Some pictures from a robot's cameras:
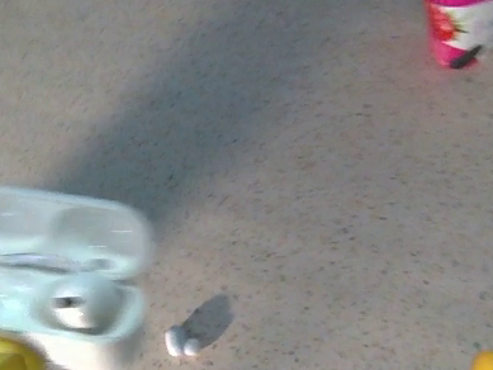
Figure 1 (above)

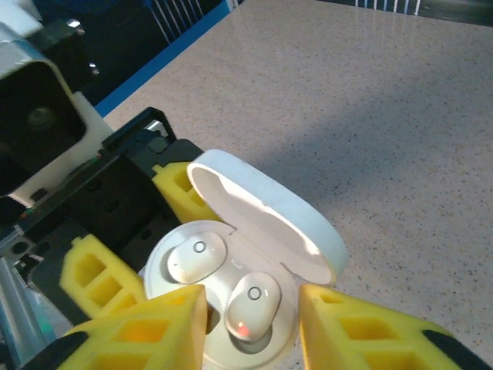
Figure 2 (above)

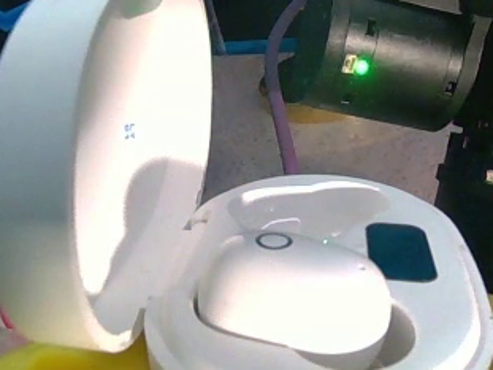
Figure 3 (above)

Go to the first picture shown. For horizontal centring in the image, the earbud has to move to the right.
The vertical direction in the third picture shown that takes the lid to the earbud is down.
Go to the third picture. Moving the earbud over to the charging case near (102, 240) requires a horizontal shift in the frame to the left.
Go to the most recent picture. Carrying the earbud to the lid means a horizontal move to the left in the frame.
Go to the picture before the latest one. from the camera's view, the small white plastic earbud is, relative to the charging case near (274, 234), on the left.
